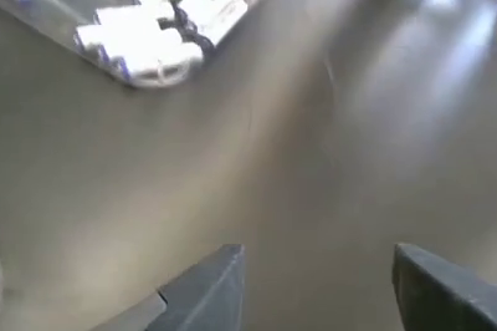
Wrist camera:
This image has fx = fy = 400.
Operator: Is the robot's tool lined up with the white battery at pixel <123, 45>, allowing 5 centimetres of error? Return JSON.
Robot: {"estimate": false}
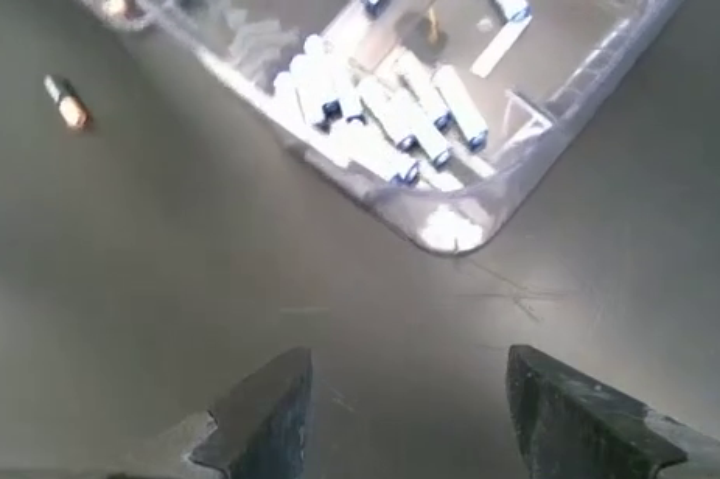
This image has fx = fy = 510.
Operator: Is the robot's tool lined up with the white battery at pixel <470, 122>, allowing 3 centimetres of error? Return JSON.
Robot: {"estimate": false}
